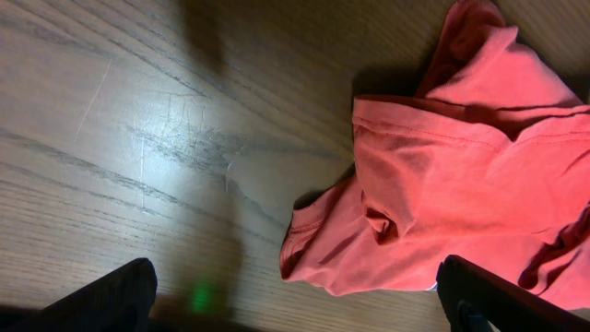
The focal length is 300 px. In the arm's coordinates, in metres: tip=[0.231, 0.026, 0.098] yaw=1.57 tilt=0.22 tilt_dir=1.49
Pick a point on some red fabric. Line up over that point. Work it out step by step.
Red fabric: pixel (467, 188)
Going straight down, the gripper lands at: (257, 141)
Offset right in the picture ≈ 0.158 m
Offset up in the picture ≈ -0.045 m
Picture right, in the arm's axes = (cos(yaw), sin(yaw)) = (cos(1.57), sin(1.57)) = (0.001, 1.000)
Picture up, in the arm's axes = (-sin(yaw), cos(yaw)) = (-1.000, 0.001)
Move = offset right * picture right + offset up * picture up = 0.158 * (0.001, 1.000) + (-0.045) * (-1.000, 0.001) = (0.045, 0.158) m
New position = tip + move = (0.231, 0.026) + (0.045, 0.158) = (0.276, 0.184) m
Distance to move = sqrt(0.045^2 + 0.158^2) = 0.164 m
Already lined up (within 0.02 m)? 0.164 >= 0.02, so no
